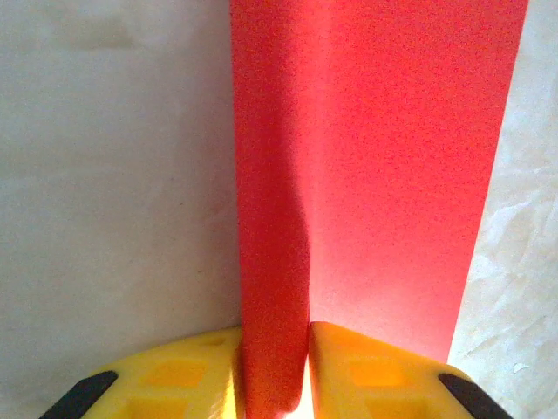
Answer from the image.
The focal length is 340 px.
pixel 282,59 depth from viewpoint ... 6.3 centimetres
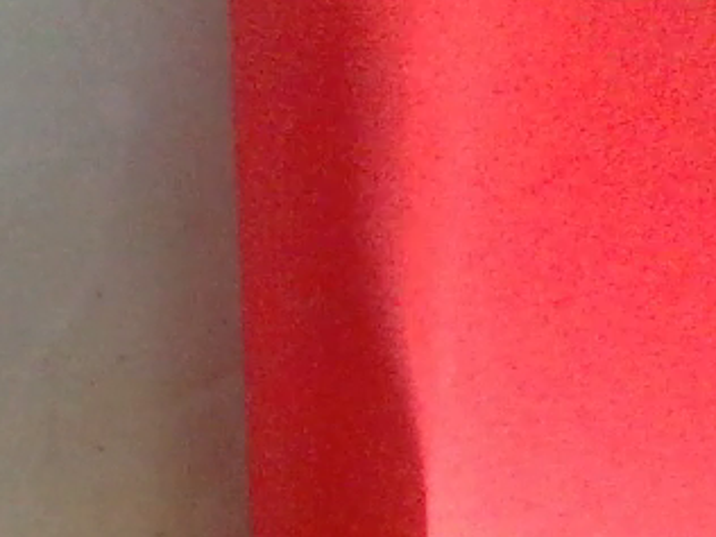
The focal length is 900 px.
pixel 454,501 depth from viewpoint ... 8.6 centimetres
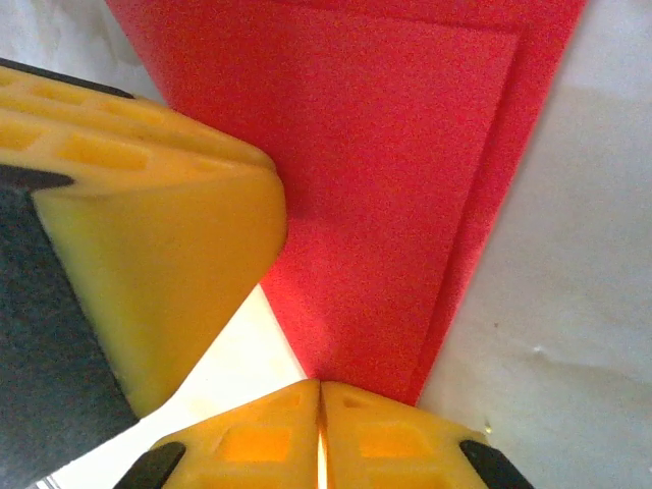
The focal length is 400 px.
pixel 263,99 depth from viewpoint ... 7.7 centimetres
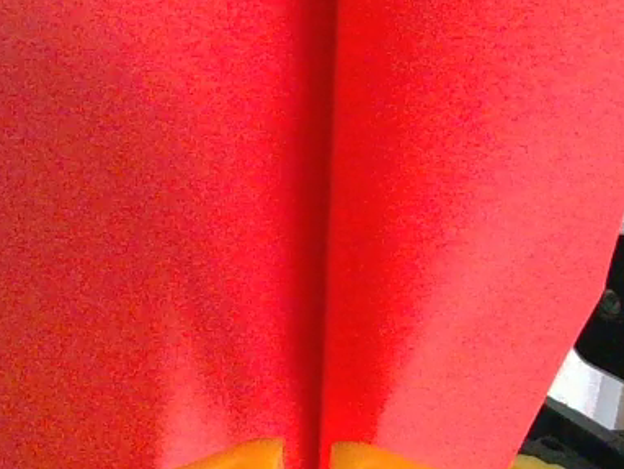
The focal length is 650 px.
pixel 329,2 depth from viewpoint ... 8.8 centimetres
